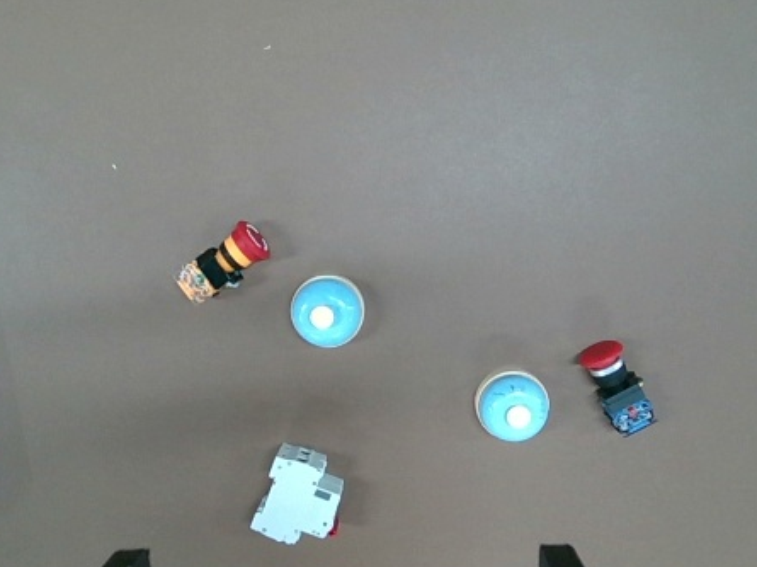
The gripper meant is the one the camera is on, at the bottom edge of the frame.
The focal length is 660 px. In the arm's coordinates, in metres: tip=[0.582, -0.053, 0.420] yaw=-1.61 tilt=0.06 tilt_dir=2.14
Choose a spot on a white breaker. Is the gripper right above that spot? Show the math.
White breaker: pixel (298, 496)
Spot straight below the gripper: (395, 314)
Offset right in the image ≈ -0.086 m
Offset up in the image ≈ -0.154 m
Image right, in the arm's axes = (cos(yaw), sin(yaw)) = (cos(-1.61), sin(-1.61)) = (-0.039, -0.999)
Image up, in the arm's axes = (-sin(yaw), cos(yaw)) = (0.999, -0.039)
Move = offset right · image right + offset up · image up = -0.086 · (-0.039, -0.999) + (-0.154) · (0.999, -0.039) = (-0.150, 0.092) m
Target = tip + move = (0.582, -0.053) + (-0.150, 0.092) = (0.432, 0.039) m
Distance to move = √((-0.150)² + 0.092²) = 0.176 m
Lined up (within 0.02 m)? 0.176 ≥ 0.02, so no
